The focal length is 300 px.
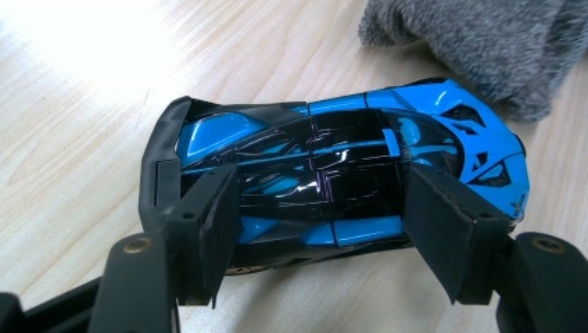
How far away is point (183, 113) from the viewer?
0.117 meters

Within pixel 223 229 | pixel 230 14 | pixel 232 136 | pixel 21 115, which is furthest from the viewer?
pixel 230 14

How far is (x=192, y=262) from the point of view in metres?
0.066

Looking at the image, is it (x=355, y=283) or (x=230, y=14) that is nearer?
(x=355, y=283)

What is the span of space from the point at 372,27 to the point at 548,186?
0.116 meters

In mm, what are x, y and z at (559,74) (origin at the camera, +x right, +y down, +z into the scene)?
(125, -44, 141)

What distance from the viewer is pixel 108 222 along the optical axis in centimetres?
13.4

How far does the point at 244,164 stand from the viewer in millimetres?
106

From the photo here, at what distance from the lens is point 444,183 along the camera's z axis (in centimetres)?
8.0

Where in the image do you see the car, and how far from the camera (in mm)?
(333, 157), 111 mm

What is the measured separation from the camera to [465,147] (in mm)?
121

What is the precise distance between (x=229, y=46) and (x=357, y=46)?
76 millimetres

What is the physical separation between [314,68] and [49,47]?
163mm

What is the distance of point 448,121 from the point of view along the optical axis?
0.414 feet

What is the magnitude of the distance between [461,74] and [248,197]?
118 mm

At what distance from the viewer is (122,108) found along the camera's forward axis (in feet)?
0.531

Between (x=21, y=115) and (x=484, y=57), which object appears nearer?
(x=484, y=57)

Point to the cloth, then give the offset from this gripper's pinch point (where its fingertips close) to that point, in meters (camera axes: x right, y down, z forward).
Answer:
[486, 42], offset (0.076, -0.063, 0.020)

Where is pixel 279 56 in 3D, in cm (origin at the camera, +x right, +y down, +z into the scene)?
(-0.9, -6.5, 17.6)
